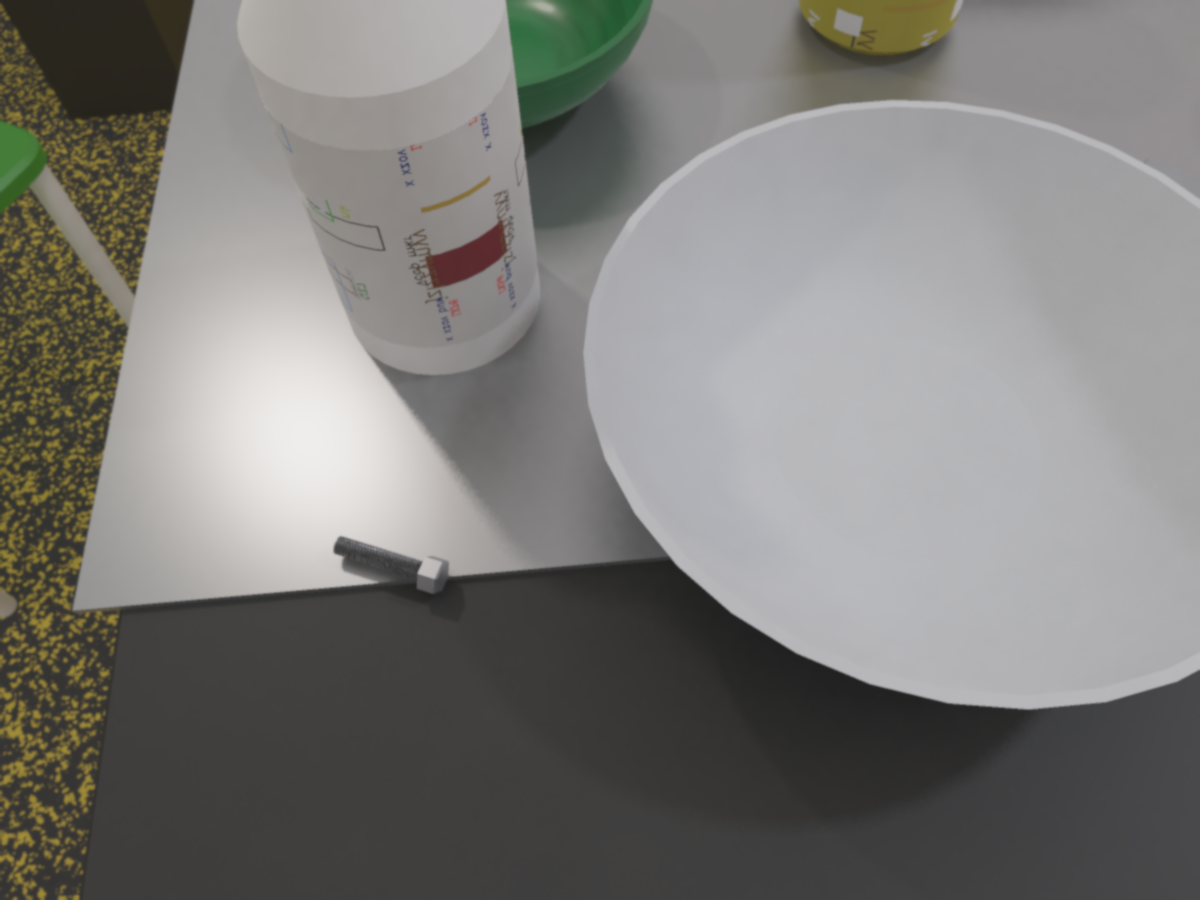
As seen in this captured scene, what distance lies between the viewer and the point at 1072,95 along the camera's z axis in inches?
15.29

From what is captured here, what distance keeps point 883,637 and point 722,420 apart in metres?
0.083

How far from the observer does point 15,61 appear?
6.155 feet

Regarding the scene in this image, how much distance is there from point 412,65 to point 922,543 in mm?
188

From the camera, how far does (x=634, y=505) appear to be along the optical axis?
0.242m

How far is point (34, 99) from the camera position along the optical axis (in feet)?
5.967

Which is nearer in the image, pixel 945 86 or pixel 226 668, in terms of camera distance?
pixel 226 668

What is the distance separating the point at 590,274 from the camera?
34.8 centimetres

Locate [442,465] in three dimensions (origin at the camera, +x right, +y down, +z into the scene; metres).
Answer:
(-0.049, 0.005, 0.310)

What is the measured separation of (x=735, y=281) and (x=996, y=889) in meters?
0.187

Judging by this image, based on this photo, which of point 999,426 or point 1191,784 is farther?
point 999,426

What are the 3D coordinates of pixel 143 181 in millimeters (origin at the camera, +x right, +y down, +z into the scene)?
(-782, -460, 1701)

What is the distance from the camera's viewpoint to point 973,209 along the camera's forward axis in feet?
1.061

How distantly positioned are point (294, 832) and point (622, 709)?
9.1 cm

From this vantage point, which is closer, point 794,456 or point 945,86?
point 794,456

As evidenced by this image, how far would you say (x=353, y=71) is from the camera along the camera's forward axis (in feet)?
0.752

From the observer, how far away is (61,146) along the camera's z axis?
1.752m
